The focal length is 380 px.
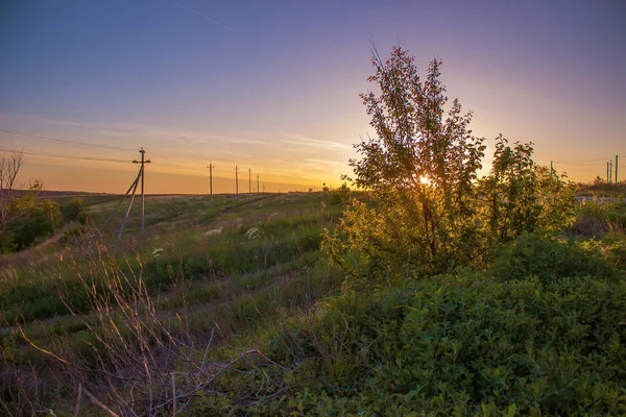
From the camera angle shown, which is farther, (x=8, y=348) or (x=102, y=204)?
(x=102, y=204)

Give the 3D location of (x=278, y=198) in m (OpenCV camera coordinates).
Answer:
(-5.36, -1.52, 58.59)

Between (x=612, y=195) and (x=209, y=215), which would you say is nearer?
(x=612, y=195)

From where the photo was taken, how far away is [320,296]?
20.1ft

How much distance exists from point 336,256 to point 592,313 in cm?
338

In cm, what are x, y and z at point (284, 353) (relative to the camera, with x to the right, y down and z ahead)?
(-27, 137, 359)

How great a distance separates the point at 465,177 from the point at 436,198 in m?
0.49

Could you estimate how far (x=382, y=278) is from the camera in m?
5.55

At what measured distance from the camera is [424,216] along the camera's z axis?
5.59 metres

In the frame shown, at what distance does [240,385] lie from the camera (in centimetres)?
310

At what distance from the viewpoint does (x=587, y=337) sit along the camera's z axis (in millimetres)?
3076

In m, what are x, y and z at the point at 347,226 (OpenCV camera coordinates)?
(0.56, 0.29, 6.15)

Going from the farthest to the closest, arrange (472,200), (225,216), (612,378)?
(225,216) > (472,200) > (612,378)

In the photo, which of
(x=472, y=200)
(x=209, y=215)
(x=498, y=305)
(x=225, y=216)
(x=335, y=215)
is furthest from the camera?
(x=209, y=215)

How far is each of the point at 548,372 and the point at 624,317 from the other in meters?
1.20

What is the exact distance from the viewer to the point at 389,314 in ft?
11.9

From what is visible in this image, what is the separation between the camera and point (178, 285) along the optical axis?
10.0 m

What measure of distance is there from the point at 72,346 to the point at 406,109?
6.66 meters

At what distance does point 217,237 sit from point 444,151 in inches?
452

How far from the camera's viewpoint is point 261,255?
1168 cm

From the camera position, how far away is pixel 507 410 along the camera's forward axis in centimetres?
226

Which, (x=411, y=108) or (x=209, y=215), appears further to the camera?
(x=209, y=215)

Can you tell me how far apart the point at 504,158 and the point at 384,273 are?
2460 mm
